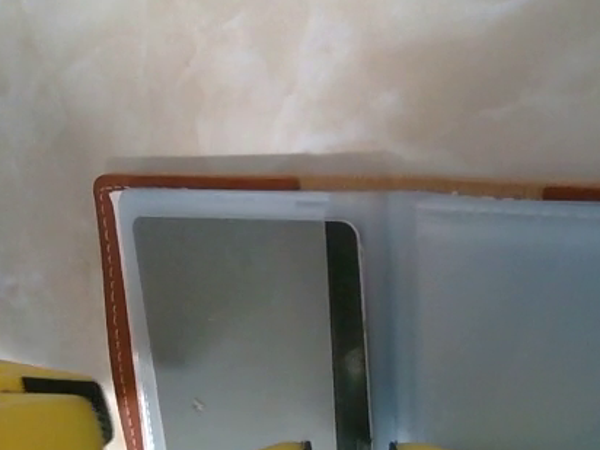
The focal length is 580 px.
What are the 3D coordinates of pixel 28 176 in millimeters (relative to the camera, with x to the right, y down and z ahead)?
(-73, -13, 162)

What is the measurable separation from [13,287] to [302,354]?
0.118 m

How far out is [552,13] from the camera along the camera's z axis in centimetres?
7.7

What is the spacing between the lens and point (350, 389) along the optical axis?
0.312 feet

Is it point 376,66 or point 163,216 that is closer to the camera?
point 376,66

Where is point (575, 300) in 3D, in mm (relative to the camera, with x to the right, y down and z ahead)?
(36, 10, 72)

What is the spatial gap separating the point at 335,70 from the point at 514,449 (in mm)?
67

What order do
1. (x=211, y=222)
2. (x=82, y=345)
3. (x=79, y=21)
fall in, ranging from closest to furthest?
(x=211, y=222) → (x=79, y=21) → (x=82, y=345)

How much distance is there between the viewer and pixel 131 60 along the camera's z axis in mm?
129

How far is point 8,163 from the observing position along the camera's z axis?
6.60 inches

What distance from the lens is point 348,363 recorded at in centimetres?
9.5

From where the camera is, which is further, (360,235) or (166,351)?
(166,351)

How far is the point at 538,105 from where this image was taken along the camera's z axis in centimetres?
8.0

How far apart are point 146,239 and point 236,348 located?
0.106ft

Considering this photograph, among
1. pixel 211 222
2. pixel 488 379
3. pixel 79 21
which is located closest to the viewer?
pixel 488 379

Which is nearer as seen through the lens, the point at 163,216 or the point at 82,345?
the point at 163,216

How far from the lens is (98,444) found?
112 millimetres

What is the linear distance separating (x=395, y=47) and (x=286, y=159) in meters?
0.029

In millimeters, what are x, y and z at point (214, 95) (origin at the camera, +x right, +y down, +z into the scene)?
(-17, -25, 116)

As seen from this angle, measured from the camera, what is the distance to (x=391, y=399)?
3.61 inches

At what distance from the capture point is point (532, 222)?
0.074 meters

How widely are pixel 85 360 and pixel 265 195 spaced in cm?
9.0

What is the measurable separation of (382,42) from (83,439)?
89mm
